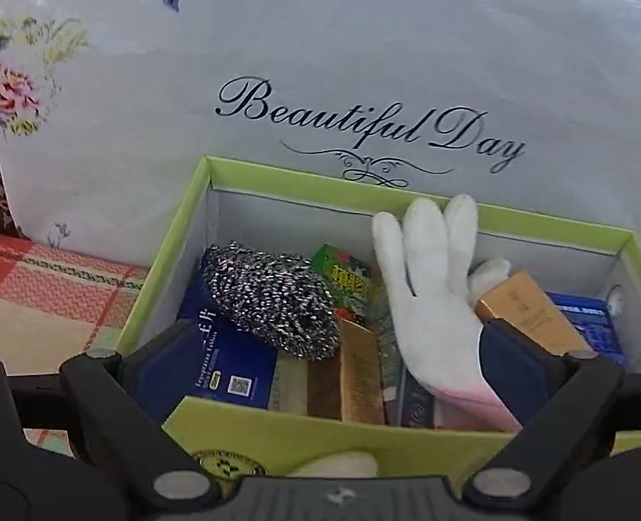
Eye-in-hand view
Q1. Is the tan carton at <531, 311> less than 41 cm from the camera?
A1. Yes

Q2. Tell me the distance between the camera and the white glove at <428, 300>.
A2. Roughly 26.8 cm

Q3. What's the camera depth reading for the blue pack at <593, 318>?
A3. Roughly 29.5 cm

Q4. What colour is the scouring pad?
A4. The scouring pad is silver.

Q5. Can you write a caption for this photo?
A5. A gripper hovers over an open box of assorted household items.

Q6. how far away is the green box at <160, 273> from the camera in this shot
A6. Roughly 23.4 cm

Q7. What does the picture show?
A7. A black gripper reaches toward an open box holding a metal scouring pad, a glove and several small packages, with a plaid cloth to the left and a floral printed surface behind.

